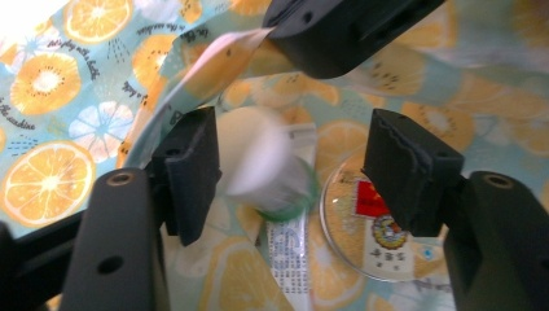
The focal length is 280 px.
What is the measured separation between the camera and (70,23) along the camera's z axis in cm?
20.0

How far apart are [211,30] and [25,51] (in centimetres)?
15.9

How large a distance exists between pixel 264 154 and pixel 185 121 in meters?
0.042

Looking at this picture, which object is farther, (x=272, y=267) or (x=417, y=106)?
(x=417, y=106)

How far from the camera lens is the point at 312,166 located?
17.2cm

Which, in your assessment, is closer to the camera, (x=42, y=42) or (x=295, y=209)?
(x=295, y=209)

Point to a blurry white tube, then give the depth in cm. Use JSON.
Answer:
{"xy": [268, 172], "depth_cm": 12.8}

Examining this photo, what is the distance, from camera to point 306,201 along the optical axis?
160 millimetres

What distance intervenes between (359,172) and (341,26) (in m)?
0.087

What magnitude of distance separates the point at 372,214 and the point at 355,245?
0.018 meters

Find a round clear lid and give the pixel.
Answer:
(372, 227)

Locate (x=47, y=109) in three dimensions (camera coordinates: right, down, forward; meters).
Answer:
(-0.149, -0.030, 0.183)

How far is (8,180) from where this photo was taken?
0.547 feet

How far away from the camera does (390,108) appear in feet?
0.628

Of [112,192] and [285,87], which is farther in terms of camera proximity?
[285,87]

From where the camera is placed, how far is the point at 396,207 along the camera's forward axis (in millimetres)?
90

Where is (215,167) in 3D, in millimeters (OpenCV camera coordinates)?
(-22, 5, 106)

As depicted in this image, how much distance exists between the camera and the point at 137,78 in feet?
0.638

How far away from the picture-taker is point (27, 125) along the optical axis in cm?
17.9
